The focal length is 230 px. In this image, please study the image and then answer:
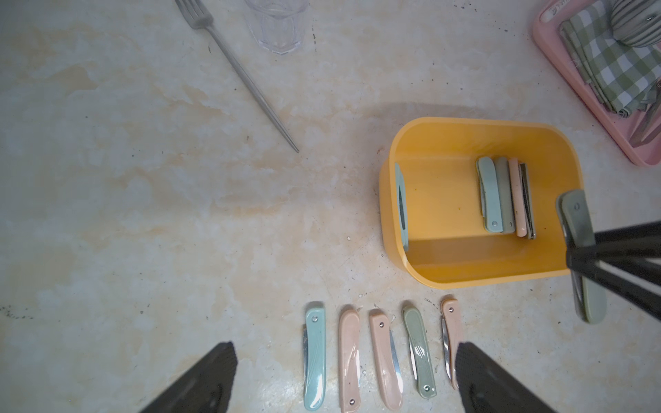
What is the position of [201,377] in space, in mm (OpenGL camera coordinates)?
(-42, -49, -73)

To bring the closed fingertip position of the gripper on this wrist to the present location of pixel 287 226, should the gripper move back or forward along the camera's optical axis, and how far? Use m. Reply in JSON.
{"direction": "forward", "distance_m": 0.167}

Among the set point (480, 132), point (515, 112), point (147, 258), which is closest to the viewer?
point (147, 258)

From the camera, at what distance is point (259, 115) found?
27.0 cm

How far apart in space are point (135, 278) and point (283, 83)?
0.25 metres

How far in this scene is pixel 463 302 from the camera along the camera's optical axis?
11.52 inches

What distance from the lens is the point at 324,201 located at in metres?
0.27

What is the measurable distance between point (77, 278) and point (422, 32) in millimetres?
489

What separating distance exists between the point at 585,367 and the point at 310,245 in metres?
0.42

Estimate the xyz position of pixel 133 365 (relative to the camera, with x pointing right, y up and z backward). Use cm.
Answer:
(-19.2, -13.6, -22.0)

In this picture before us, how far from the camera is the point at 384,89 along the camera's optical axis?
1.005ft

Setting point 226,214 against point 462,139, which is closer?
point 226,214

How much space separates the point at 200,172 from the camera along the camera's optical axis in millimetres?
251

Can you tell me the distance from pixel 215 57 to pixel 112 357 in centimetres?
30.9

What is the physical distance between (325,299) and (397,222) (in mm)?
116

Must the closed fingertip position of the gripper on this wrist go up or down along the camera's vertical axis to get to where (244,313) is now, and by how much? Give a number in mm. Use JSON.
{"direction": "down", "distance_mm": 49}

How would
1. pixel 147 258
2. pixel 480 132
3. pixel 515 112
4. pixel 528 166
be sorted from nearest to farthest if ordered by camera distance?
pixel 147 258 < pixel 480 132 < pixel 528 166 < pixel 515 112

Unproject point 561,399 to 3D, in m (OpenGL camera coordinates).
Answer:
(0.303, -0.233, -0.306)

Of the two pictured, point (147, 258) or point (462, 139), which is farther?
point (462, 139)

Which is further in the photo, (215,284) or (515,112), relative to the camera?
(515,112)

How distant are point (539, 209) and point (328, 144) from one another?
0.28 meters

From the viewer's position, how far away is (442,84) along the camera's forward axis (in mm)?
325

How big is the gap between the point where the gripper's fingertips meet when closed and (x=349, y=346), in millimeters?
180

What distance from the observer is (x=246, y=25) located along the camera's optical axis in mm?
279

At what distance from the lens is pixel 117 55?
0.812 ft

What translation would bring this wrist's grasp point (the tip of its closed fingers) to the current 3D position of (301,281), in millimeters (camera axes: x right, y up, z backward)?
(-37, -22, -163)

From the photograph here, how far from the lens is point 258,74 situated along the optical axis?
0.904ft
